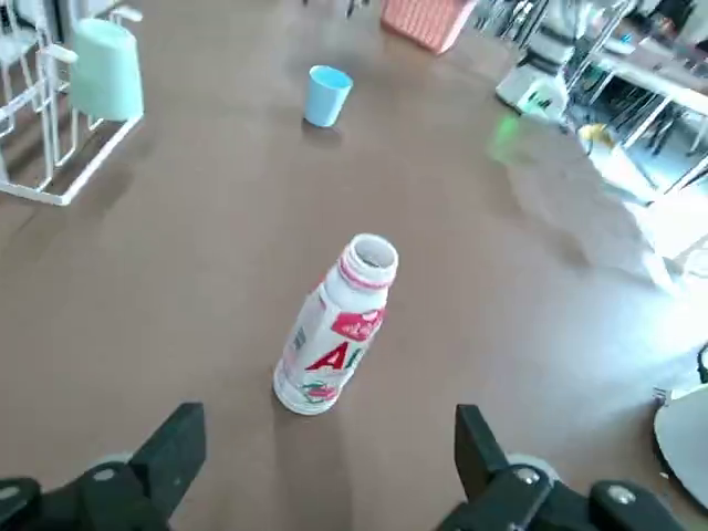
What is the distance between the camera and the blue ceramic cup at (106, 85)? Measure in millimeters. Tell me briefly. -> About 459 mm.
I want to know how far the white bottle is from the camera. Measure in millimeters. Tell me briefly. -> Maybe 310 mm.
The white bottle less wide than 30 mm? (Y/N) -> N
